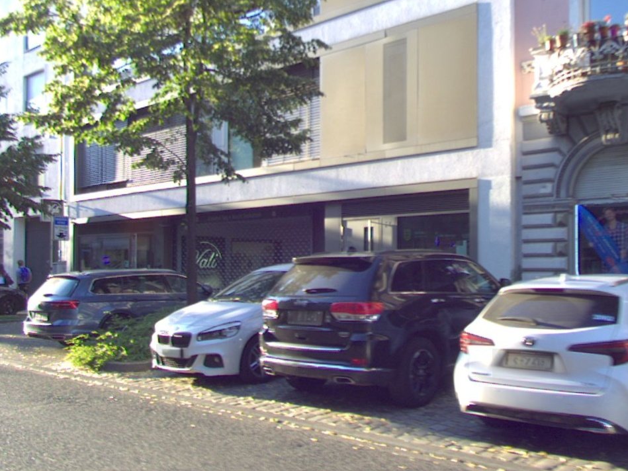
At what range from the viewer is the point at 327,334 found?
274 inches

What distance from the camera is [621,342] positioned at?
15.9 feet

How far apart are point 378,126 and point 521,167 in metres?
3.65

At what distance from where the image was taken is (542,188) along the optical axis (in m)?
12.5

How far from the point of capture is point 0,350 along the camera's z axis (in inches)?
525

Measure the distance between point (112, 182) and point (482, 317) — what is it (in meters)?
19.7

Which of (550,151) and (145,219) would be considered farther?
(145,219)

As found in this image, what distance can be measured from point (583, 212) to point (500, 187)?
163 cm

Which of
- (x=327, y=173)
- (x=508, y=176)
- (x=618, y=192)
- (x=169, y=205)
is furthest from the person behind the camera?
(x=169, y=205)

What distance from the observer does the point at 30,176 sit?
18295 mm

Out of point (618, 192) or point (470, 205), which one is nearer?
point (618, 192)

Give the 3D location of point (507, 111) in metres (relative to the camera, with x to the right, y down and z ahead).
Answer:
(3.84, -2.38, 12.89)

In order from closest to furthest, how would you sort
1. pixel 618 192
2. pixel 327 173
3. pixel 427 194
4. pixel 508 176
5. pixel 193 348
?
pixel 193 348, pixel 618 192, pixel 508 176, pixel 427 194, pixel 327 173

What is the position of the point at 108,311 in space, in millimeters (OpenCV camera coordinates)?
(-3633, 1315, 11921)

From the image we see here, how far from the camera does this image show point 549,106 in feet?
38.5

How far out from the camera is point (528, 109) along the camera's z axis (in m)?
12.6

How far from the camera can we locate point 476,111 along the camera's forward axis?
13.4m

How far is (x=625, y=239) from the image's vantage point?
12.0 meters

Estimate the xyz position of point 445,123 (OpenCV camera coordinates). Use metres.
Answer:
(2.80, -2.29, 13.85)

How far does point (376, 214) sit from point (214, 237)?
9744mm

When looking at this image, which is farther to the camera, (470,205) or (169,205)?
(169,205)

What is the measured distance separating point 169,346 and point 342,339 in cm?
291

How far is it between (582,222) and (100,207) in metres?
16.9
